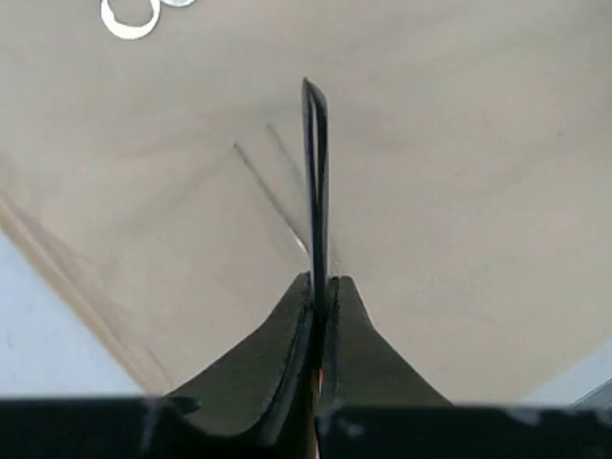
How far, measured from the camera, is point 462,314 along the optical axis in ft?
1.255

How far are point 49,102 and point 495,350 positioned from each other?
0.296 m

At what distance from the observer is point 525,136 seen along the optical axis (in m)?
0.354

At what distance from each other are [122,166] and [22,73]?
0.063 m

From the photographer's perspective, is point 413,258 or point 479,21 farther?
point 413,258

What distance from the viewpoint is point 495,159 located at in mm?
355

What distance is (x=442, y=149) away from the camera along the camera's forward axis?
34.9cm

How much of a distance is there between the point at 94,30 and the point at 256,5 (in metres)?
0.080

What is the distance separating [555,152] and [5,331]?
0.325 m

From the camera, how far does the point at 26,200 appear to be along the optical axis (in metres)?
0.324

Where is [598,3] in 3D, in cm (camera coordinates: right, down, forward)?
(16.6, -12.8, 33.7)

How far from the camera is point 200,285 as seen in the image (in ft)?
1.149

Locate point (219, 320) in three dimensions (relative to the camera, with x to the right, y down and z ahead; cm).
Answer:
(-4.8, 5.1, 35.8)

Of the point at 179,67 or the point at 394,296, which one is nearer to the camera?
the point at 179,67

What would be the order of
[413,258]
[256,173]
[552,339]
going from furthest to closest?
[552,339]
[413,258]
[256,173]

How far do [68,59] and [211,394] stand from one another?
272 mm

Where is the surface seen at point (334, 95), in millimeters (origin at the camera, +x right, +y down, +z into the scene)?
(16, -72, 331)

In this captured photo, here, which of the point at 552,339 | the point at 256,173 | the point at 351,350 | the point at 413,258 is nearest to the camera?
the point at 351,350

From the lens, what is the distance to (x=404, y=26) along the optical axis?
0.326m

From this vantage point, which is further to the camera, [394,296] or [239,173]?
[394,296]

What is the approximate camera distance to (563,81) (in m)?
0.348

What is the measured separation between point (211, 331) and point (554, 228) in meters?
0.216

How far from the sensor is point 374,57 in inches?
12.92
